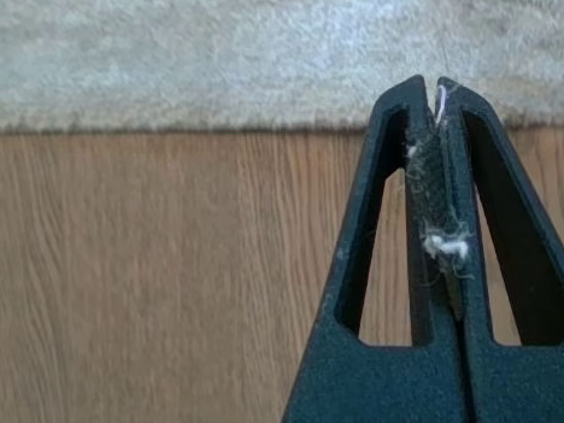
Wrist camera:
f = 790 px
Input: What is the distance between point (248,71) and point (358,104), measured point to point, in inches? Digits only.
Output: 3.1
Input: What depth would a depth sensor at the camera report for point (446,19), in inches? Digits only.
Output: 19.5
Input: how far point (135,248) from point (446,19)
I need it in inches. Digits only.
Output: 10.7
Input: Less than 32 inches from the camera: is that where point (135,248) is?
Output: yes
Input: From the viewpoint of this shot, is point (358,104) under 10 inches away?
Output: no
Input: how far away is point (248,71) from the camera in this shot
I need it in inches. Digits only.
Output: 20.9
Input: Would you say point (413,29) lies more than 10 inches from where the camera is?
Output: yes
